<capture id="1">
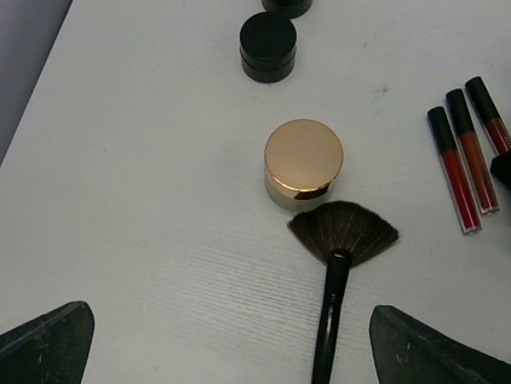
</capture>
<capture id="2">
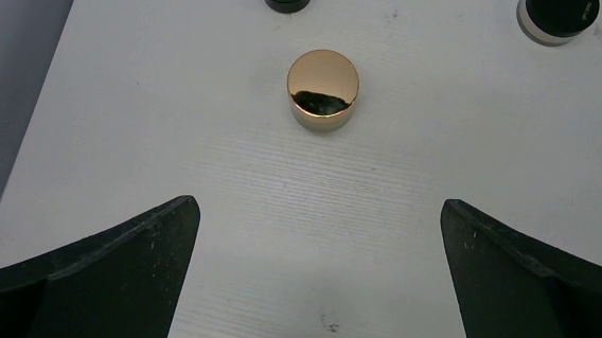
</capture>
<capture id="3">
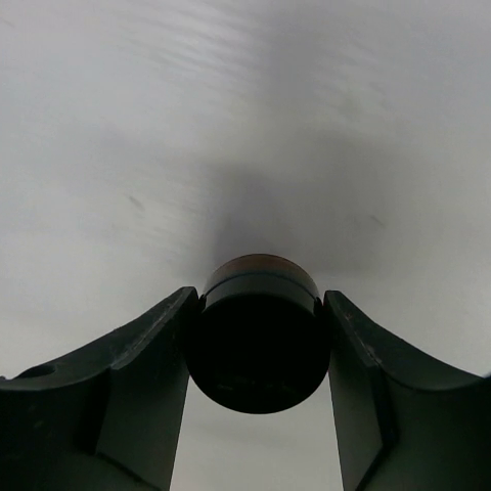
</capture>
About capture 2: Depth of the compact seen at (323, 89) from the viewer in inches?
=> 12.2 inches
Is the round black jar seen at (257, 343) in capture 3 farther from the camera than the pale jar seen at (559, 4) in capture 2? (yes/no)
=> no
